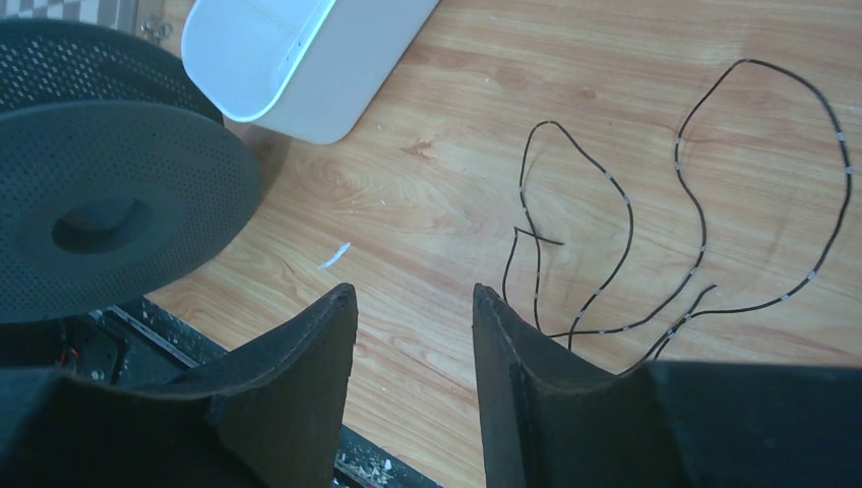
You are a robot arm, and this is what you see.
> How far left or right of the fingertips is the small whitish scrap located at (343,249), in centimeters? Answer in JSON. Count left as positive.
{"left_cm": 5.6}
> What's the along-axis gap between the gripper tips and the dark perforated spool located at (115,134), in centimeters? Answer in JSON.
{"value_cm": 10.4}
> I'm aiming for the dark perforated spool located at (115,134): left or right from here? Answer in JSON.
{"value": "left"}
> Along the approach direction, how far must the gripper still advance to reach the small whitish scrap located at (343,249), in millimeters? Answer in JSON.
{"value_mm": 118}
